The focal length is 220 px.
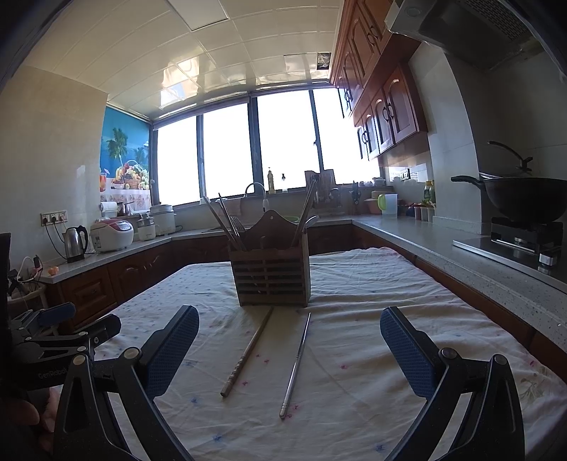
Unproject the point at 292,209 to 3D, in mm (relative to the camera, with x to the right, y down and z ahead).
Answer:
(38, -317, 2043)

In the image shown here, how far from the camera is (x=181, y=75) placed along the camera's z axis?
140.1cm

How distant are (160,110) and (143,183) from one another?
95.7cm

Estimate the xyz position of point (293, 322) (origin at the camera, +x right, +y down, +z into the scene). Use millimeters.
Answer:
(10, 133, 352)

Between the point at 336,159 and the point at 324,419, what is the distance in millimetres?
2286

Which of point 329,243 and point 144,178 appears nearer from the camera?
point 329,243

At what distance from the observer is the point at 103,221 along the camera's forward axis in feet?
3.587

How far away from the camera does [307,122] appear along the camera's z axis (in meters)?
2.095

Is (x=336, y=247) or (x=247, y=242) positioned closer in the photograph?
(x=247, y=242)

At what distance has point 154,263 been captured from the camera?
4.563ft

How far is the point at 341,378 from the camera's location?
0.207m

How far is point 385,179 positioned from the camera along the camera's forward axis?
208.4 centimetres

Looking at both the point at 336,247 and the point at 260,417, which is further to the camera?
the point at 336,247

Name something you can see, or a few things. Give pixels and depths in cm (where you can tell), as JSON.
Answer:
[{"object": "slatted wooden utensil holder", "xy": [271, 275], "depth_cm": 41.0}, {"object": "wok", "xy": [525, 197]}, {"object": "wooden chopstick", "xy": [248, 350], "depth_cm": 27.5}, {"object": "metal chopstick", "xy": [295, 366], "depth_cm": 23.8}]

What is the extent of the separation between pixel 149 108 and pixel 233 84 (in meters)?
1.070

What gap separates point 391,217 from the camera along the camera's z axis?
53.50 inches

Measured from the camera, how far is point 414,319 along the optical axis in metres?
0.296

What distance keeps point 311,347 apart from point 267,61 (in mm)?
2165
